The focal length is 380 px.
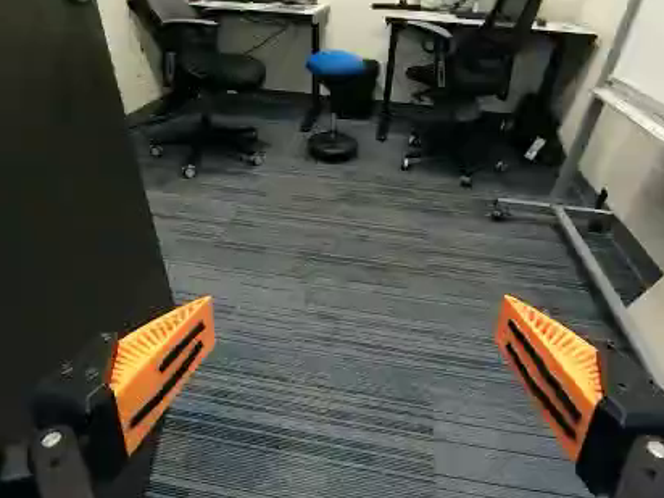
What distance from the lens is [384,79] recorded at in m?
2.937

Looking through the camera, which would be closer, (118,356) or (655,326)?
(118,356)

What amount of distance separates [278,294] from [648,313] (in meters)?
1.291

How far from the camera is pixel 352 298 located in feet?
4.771

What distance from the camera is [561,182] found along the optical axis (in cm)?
174.6

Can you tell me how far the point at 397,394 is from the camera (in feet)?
3.818

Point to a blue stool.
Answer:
[337,84]

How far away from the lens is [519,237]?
178.4 centimetres

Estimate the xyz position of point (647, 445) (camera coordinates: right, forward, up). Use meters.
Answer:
(0.086, 0.104, -0.054)

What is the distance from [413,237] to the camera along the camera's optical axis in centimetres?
175.7

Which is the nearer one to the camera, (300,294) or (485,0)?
(300,294)

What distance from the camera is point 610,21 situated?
1989mm

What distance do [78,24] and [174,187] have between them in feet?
4.844

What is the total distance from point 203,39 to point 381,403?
216.7cm

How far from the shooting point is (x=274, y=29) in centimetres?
284.0

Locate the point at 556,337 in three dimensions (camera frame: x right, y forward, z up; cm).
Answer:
(8.4, 14.2, -3.3)

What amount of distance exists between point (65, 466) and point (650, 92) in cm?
167.1

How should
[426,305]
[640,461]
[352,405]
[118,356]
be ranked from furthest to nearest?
[426,305]
[352,405]
[118,356]
[640,461]
